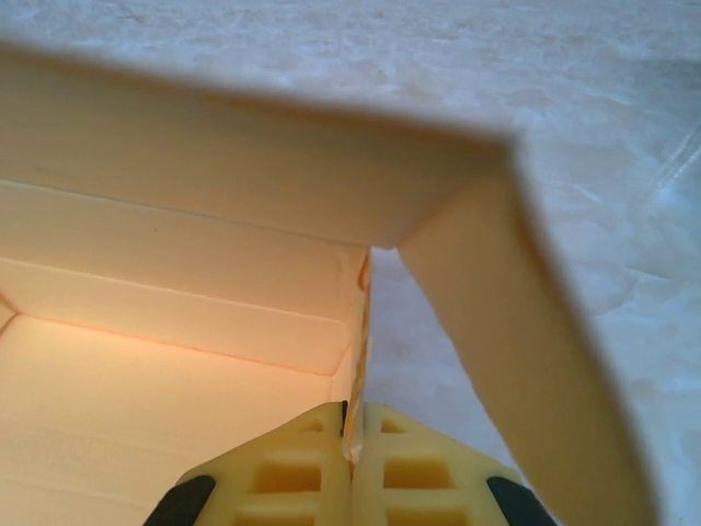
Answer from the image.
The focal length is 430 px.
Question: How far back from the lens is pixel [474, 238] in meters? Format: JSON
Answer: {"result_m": 0.234}

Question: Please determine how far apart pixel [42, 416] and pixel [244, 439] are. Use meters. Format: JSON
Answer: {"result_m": 0.081}

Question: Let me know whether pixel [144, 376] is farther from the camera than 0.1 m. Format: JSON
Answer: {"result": true}

